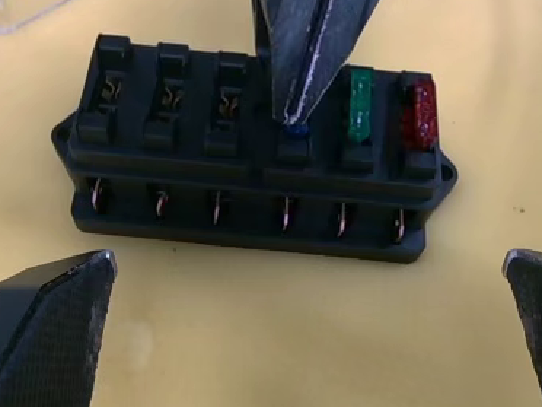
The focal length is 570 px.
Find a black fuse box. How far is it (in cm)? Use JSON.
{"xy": [172, 146], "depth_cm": 13.0}
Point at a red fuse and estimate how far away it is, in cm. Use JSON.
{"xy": [421, 120], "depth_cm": 13.1}
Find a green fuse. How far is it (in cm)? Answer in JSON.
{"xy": [360, 105], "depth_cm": 13.0}
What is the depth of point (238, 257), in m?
0.148
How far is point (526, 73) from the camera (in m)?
0.177
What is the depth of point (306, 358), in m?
0.135
